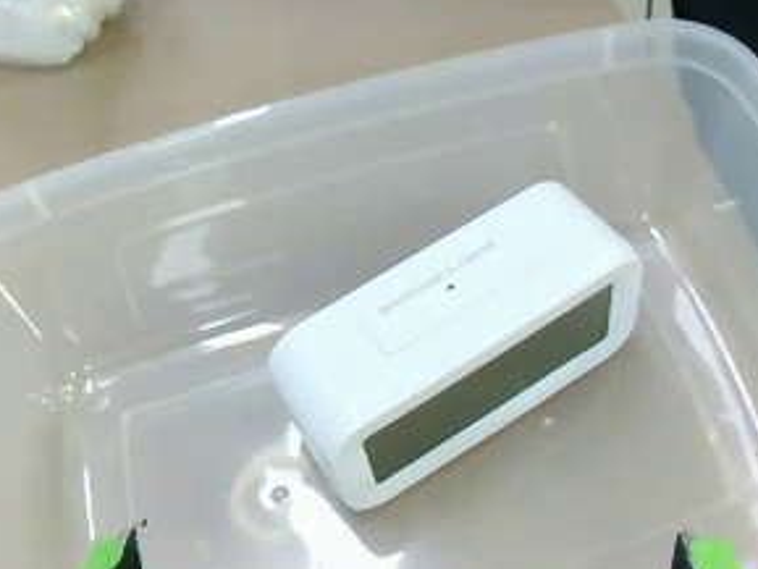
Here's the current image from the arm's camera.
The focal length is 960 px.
Q1. Give me a length estimate for the bare clock.
A1. approx. 13.4 centimetres

Q2. I'd like the distance from the camera to the bare clock.
A2. approx. 32.0 centimetres

